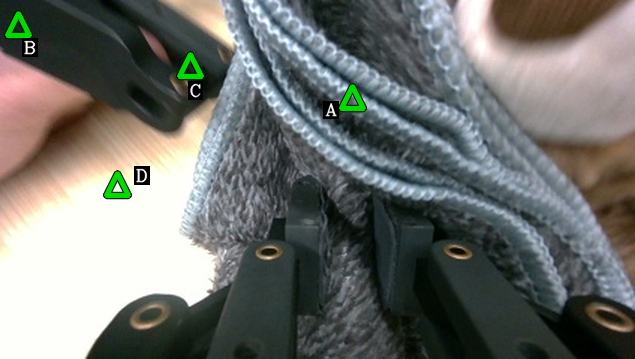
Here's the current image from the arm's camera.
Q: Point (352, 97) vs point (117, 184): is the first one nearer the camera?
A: yes
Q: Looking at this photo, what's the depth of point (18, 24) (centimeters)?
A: 9
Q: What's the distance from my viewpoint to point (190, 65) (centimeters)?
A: 10
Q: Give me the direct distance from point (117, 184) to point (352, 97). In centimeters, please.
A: 13
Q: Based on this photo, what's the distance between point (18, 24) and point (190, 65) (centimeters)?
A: 4
